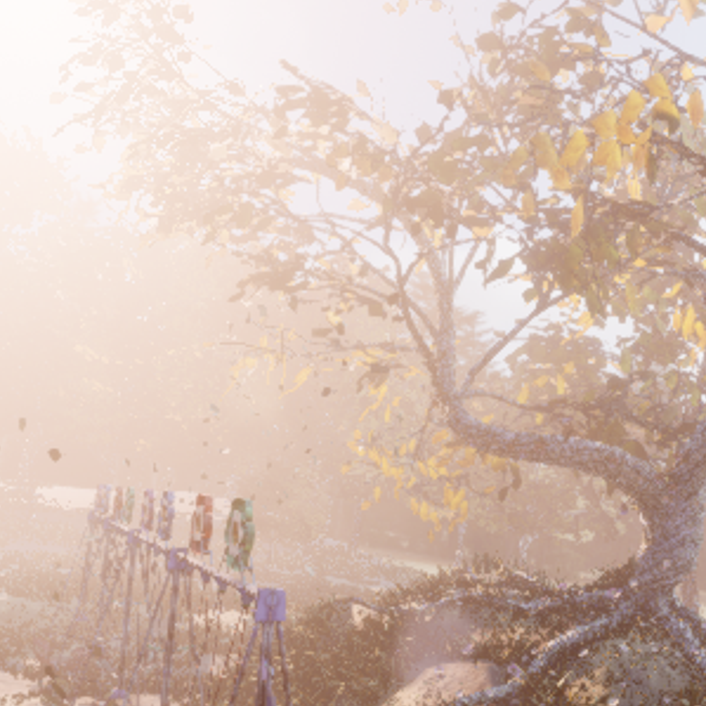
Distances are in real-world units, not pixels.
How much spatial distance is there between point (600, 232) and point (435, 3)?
35.3 feet

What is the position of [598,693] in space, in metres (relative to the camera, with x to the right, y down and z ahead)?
(6.38, 8.81, 18.38)

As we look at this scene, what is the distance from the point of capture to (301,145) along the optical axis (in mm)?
30406

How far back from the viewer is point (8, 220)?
82.2m

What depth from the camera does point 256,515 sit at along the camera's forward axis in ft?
184

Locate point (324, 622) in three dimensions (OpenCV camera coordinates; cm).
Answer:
(-91, 875, 2322)

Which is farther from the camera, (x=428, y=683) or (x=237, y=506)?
(x=428, y=683)

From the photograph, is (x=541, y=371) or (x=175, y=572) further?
(x=541, y=371)

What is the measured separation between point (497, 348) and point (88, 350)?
57.0 meters

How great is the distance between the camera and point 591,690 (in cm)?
1849

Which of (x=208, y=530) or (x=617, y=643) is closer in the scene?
(x=208, y=530)

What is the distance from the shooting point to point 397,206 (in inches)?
862

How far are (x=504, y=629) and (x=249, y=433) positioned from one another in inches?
1929

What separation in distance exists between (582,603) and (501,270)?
10.7 meters

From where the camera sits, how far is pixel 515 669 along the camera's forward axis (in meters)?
18.9

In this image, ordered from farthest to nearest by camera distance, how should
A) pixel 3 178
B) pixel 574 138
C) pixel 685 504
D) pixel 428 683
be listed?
1. pixel 3 178
2. pixel 685 504
3. pixel 428 683
4. pixel 574 138

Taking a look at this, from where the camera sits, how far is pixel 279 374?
75070 mm

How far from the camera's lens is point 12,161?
83161 mm

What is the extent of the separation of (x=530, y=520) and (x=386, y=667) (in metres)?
35.8

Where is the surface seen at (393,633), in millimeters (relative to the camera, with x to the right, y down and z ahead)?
(1234, 8572, 21785)

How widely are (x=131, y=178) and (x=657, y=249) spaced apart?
72.8 ft

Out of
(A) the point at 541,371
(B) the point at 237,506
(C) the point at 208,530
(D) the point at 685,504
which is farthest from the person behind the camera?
(A) the point at 541,371

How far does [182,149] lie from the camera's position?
2997cm
